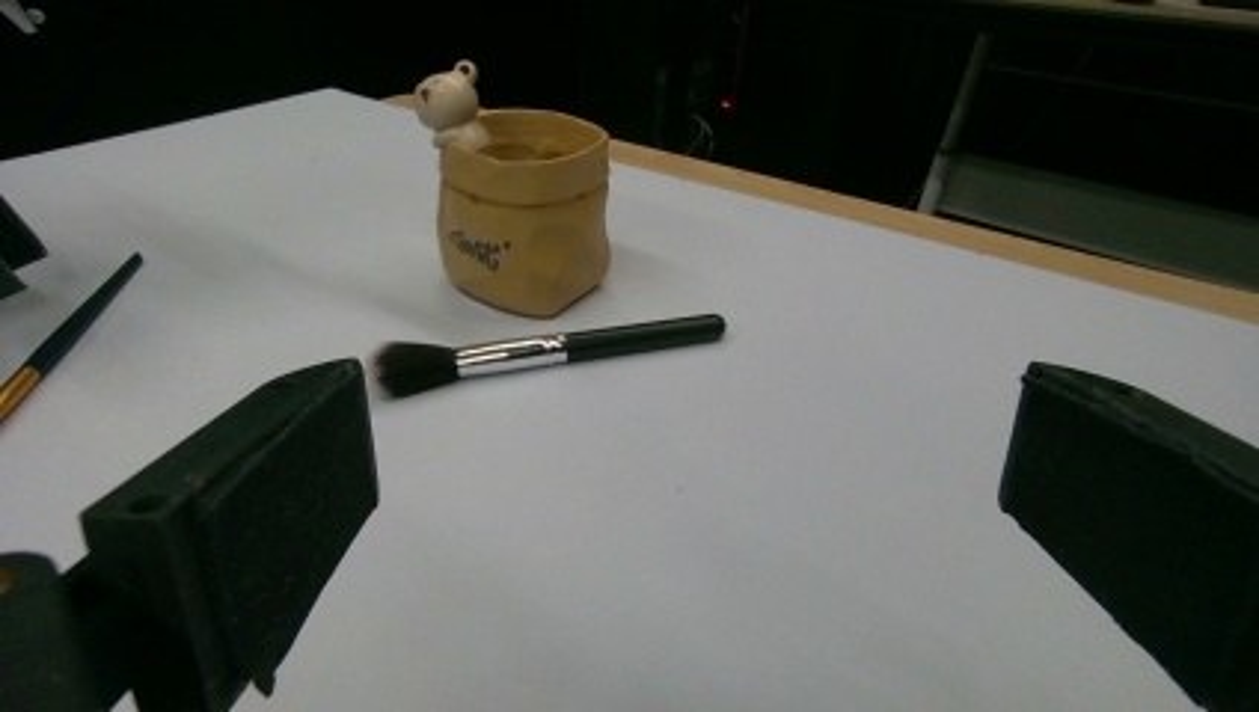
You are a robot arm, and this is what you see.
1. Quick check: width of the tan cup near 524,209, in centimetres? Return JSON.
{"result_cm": 8}
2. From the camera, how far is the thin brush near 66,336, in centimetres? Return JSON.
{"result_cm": 28}
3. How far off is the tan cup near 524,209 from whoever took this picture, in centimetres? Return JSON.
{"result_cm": 27}
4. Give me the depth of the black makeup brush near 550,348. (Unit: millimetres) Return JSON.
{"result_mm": 270}
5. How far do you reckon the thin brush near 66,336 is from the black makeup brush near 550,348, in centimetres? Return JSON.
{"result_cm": 21}
